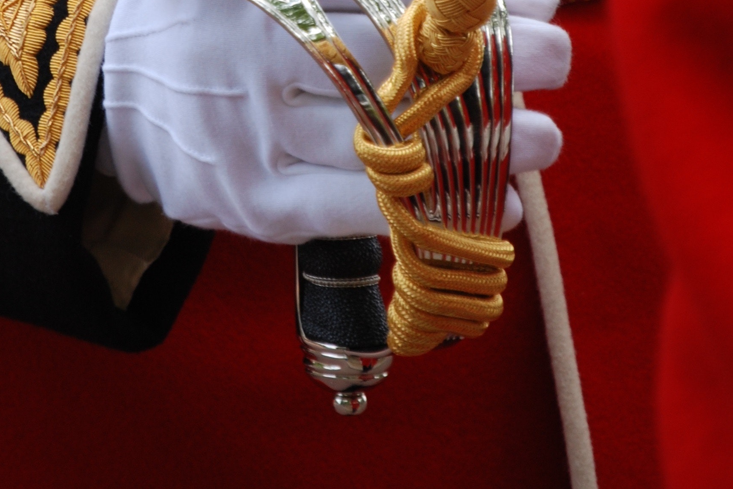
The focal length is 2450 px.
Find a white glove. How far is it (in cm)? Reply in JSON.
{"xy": [276, 104], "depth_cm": 60.5}
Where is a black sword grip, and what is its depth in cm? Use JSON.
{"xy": [340, 297], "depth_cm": 59.1}
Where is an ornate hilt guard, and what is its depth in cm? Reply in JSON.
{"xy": [301, 13], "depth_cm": 55.9}
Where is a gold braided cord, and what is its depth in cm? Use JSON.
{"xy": [408, 162], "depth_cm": 54.9}
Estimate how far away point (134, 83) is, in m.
0.633
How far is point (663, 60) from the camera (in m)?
0.403
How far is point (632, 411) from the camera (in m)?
0.719
